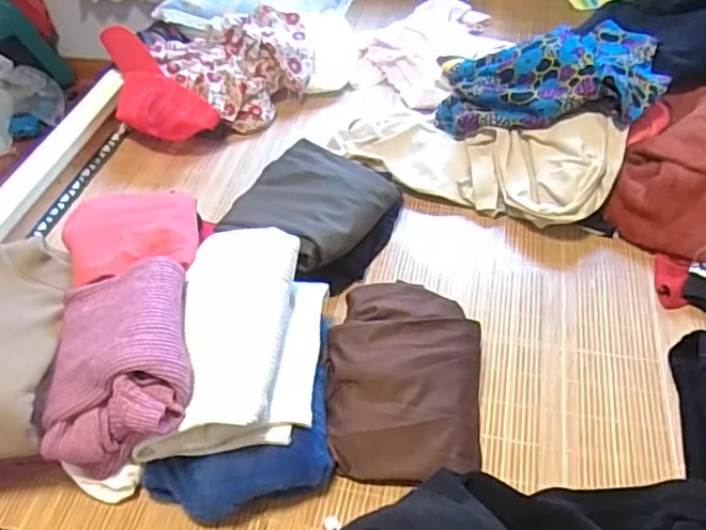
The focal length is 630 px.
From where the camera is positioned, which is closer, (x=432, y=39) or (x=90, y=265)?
(x=90, y=265)

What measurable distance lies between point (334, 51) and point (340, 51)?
17 mm

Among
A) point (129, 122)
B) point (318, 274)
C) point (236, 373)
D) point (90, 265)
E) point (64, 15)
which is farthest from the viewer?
point (64, 15)

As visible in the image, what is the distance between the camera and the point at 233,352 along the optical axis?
2.281 feet

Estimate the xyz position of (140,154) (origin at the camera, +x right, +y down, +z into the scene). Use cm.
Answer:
(-39.6, -20.7, 117.6)

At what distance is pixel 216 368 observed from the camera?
69.2 cm

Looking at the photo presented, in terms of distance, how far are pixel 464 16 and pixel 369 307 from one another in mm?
895

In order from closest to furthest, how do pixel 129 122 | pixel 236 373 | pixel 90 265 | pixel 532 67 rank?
pixel 236 373, pixel 90 265, pixel 532 67, pixel 129 122

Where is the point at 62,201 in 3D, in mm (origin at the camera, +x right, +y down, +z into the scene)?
(-502, -110, 1089)

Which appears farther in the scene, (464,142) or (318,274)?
(464,142)

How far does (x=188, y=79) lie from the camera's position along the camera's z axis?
1162 mm

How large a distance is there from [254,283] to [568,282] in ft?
1.509

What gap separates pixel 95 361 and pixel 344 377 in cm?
27.5

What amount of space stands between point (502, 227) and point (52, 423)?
684 millimetres

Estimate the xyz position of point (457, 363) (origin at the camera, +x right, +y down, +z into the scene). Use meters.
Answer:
(0.124, 0.118, 0.751)

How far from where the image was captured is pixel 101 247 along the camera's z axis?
0.829 metres

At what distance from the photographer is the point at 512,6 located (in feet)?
4.927

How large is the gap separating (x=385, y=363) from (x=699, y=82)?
0.820 meters

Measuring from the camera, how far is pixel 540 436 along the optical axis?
2.461ft

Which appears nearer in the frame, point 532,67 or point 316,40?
point 532,67

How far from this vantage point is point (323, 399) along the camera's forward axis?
0.751 meters

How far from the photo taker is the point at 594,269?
0.923 m

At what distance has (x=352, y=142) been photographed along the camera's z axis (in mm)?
1134
